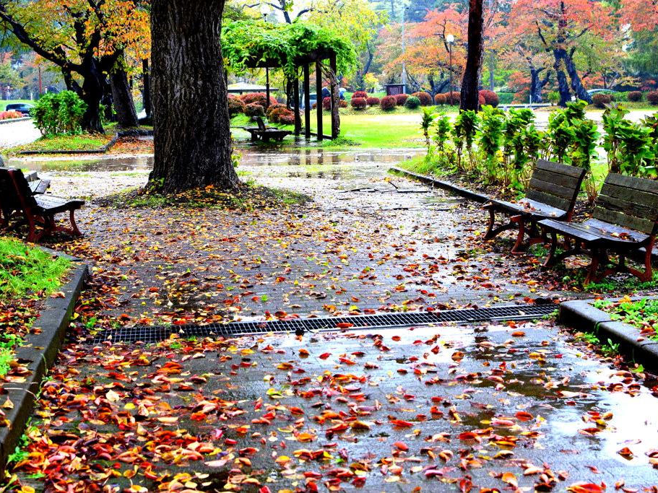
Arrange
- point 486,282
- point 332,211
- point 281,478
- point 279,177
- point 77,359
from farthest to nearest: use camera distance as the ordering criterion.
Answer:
point 279,177 → point 332,211 → point 486,282 → point 77,359 → point 281,478

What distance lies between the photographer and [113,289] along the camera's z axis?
22.4 feet

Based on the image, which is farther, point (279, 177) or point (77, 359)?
point (279, 177)

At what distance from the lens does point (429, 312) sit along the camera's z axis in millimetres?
6179

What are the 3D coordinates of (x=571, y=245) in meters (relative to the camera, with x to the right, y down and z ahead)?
(2.73, -0.01, 8.11)

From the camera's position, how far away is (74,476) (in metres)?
3.35

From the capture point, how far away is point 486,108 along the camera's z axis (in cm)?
1260

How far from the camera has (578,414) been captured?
4039 mm

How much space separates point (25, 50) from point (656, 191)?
92.8 ft

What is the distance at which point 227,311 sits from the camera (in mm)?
6161

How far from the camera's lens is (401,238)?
9268 mm

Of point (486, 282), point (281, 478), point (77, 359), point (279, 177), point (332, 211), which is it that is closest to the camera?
point (281, 478)

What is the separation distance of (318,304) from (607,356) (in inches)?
98.6

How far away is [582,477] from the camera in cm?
334

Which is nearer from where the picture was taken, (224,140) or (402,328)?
(402,328)

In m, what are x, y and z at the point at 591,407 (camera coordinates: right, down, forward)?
(1.51, 0.93, 4.14)

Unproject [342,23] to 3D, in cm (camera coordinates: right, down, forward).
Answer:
(83, -1421, 4590)

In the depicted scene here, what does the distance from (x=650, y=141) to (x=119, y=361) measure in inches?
262

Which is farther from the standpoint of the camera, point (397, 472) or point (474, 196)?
point (474, 196)

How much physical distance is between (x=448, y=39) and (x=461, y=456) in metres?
46.5

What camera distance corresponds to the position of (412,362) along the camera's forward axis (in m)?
4.96

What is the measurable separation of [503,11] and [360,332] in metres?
72.3

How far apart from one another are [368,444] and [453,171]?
11.5 metres
